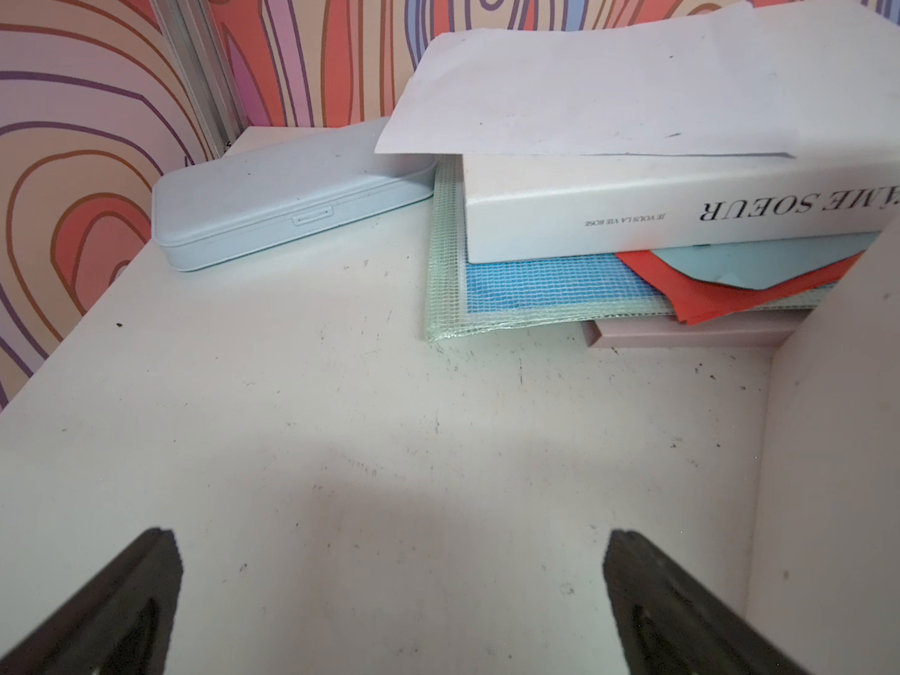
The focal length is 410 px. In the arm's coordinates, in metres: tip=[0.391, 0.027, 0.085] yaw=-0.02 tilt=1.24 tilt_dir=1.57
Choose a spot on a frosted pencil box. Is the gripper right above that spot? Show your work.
Frosted pencil box: pixel (291, 198)
Spot straight below the gripper: (422, 624)
Gap right in the image: about -0.080 m
Gap up in the image: about 0.216 m
Image right, in the arm's axes = (cos(yaw), sin(yaw)) = (cos(-0.02), sin(-0.02)) = (1.000, -0.020)
Image up, in the arm's axes = (-sin(yaw), cos(yaw)) = (0.020, 1.000)
Move = gap right * image right + gap up * image up = -0.080 * (1.000, -0.020) + 0.216 * (0.020, 1.000) = (-0.076, 0.218) m
Target = tip + move = (0.391, 0.027) + (-0.076, 0.218) = (0.315, 0.245) m
Distance to move = sqrt((-0.076)^2 + 0.218^2) = 0.231 m
Lined up (within 0.02 m)? 0.231 >= 0.02, so no
